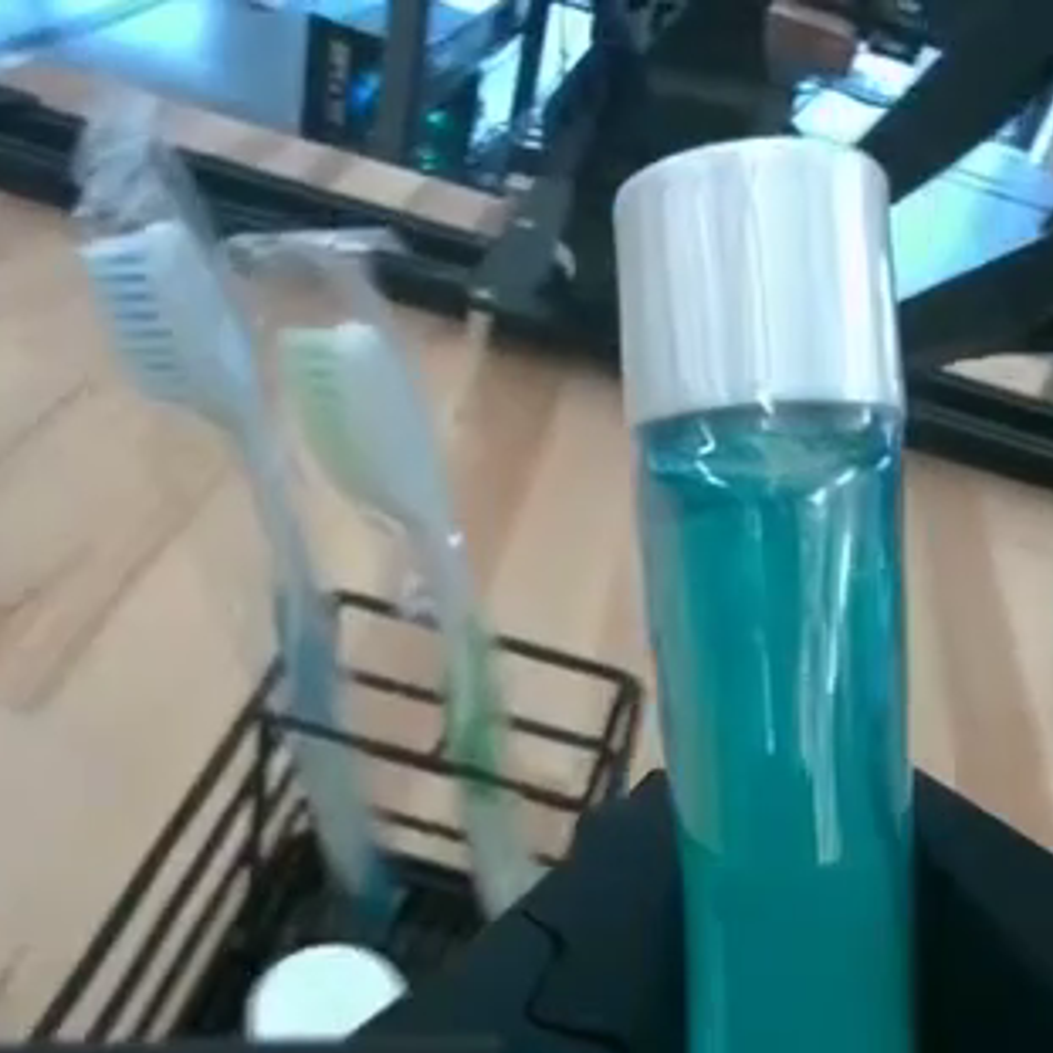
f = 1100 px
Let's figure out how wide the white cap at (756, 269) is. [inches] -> Roughly 0.9 inches.
